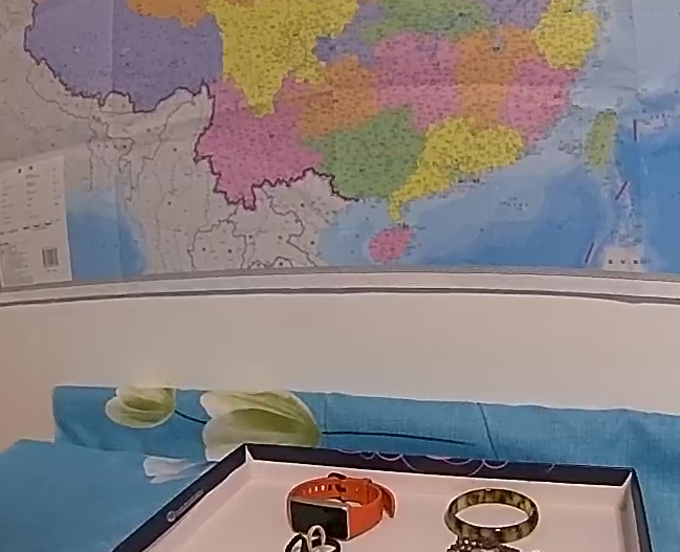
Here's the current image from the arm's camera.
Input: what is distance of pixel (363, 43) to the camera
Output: About 514 mm.
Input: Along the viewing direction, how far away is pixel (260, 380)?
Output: About 587 mm.
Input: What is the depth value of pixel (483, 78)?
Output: About 484 mm.
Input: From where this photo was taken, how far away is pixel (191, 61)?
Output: About 577 mm.
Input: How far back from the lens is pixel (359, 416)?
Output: About 534 mm.
